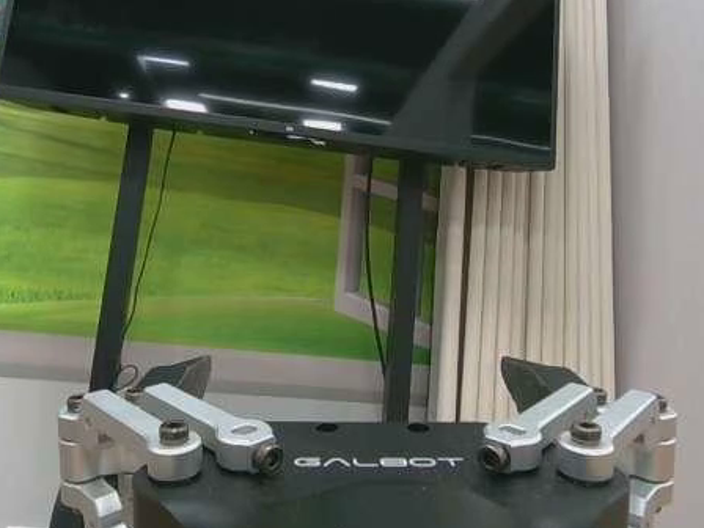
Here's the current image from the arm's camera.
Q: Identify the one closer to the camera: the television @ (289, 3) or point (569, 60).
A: The television @ (289, 3)
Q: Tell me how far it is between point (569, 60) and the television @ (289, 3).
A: 614 millimetres
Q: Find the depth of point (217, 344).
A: 1182 millimetres
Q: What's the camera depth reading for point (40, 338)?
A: 1115 millimetres
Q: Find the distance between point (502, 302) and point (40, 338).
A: 862 millimetres
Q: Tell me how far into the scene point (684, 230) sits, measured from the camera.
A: 1119 millimetres
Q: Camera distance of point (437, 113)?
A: 1067 millimetres
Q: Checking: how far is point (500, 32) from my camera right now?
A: 1104 millimetres
